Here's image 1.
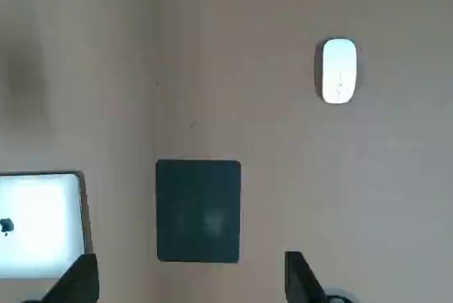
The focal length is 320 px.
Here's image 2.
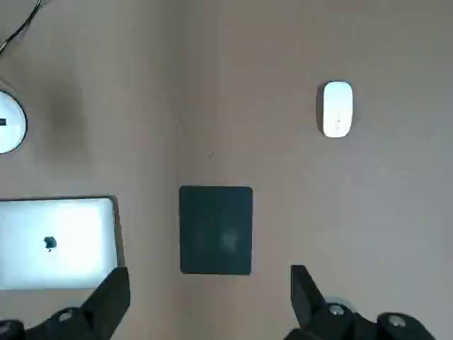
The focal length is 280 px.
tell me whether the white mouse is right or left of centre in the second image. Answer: Right.
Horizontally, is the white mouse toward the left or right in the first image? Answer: Right.
